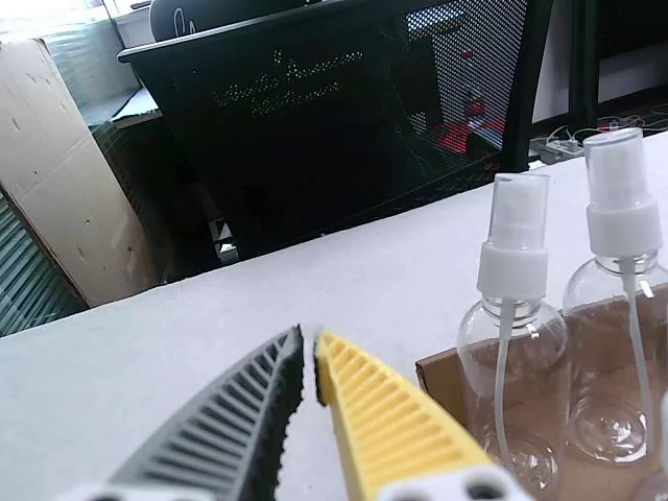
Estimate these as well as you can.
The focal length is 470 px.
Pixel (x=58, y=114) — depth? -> 121.3 cm
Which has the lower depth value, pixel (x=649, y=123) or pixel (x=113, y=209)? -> pixel (x=113, y=209)
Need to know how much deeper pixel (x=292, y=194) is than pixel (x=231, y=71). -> 13.4 cm
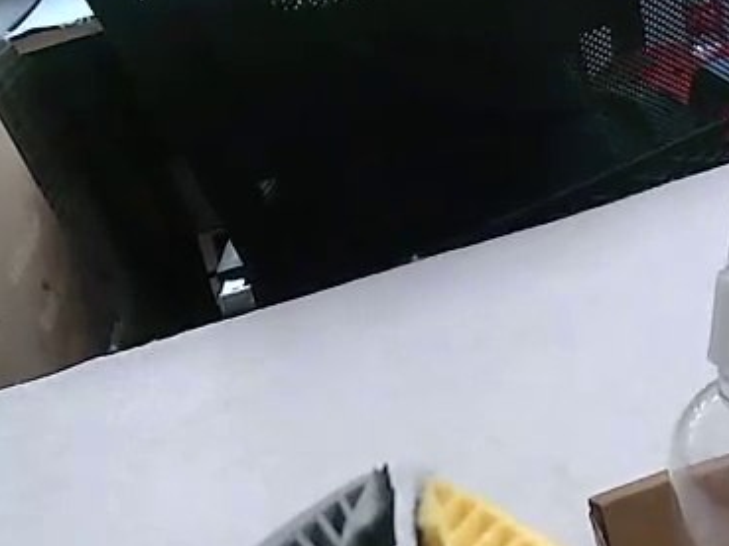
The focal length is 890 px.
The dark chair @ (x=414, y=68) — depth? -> 61.3 cm
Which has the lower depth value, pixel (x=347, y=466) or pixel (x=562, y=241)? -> pixel (x=347, y=466)
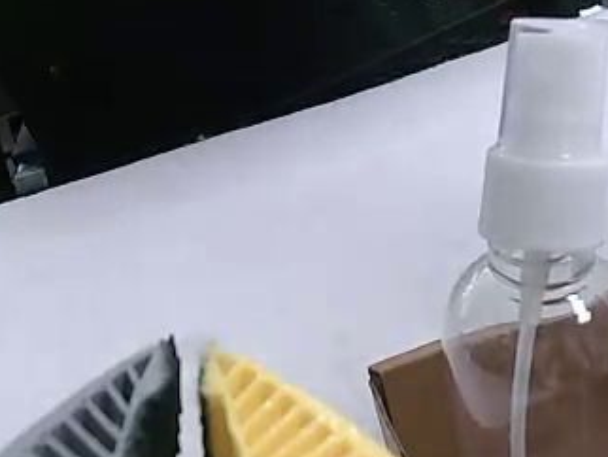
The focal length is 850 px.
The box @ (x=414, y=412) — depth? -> 24.3 cm
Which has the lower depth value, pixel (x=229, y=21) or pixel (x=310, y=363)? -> pixel (x=310, y=363)
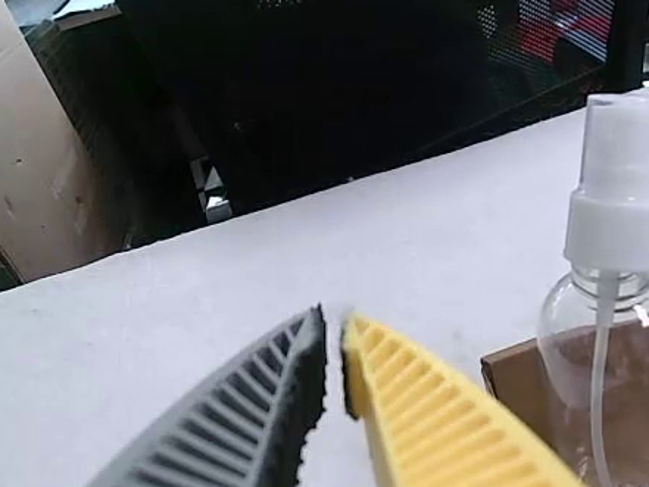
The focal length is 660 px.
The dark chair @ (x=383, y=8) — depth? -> 58.4 cm
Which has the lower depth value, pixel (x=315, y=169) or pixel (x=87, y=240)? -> pixel (x=315, y=169)
